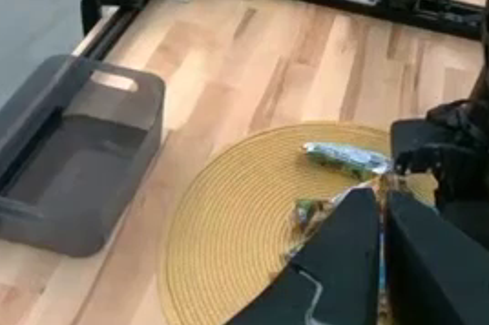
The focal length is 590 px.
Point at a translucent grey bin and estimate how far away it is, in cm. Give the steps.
Position in the image: (48, 172)
Edge pixels: (7, 238), (109, 66)
Size in the image = sqrt((109 - 7)**2 + (238 - 66)**2) = 200 px
Physical size ~ 20.6 cm
Depth = focal length * physical size / size in the image = 590 * 20.6 / 200 = 60.8 cm
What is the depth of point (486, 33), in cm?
46.3
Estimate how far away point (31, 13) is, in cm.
192.4
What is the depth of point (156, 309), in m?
0.515
